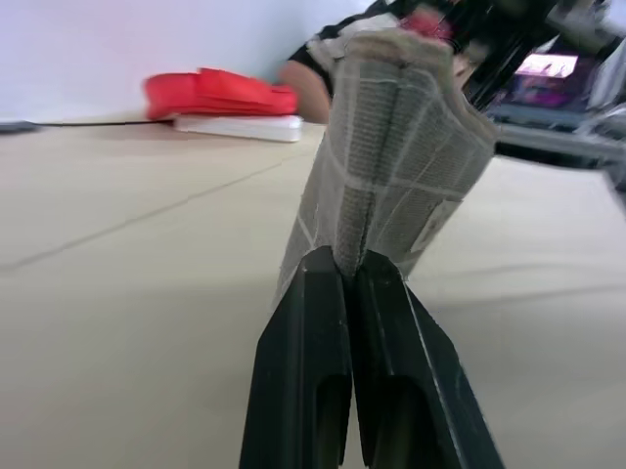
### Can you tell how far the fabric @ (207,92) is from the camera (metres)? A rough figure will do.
Roughly 0.57 metres

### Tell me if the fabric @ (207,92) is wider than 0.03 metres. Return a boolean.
True

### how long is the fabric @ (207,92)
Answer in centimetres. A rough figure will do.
Roughly 24 centimetres

